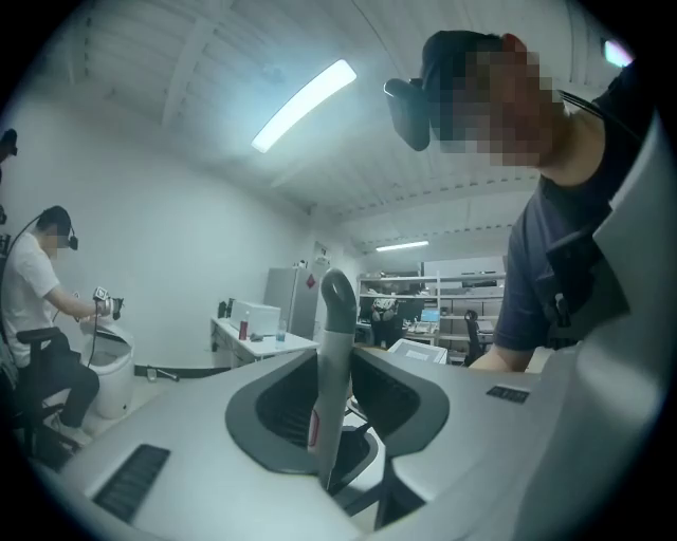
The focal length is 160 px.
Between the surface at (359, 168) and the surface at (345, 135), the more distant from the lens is the surface at (359, 168).
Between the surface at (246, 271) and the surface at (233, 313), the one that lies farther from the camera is the surface at (246, 271).
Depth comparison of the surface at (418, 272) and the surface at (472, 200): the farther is the surface at (418, 272).
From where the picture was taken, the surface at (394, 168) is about 1.90 m away.
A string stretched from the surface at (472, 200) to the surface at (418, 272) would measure 2.55 m.
